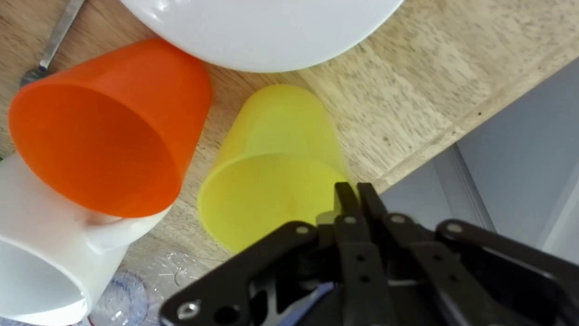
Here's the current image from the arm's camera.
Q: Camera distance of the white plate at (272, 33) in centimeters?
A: 17.8 centimetres
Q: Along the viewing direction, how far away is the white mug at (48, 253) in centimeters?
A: 16.6 centimetres
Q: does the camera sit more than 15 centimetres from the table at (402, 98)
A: yep
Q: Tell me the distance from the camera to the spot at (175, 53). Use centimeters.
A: 19.2 centimetres
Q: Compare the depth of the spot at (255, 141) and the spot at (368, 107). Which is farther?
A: the spot at (368, 107)
